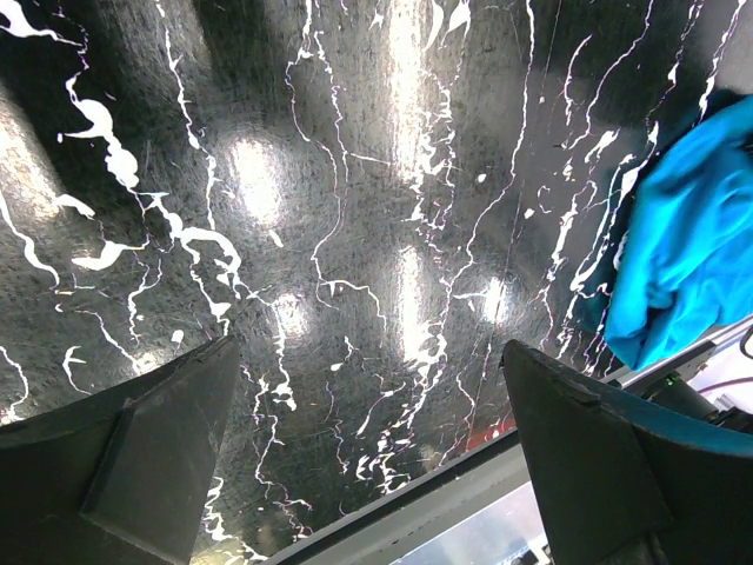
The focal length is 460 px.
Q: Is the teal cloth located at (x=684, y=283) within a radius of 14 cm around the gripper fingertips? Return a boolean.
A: False
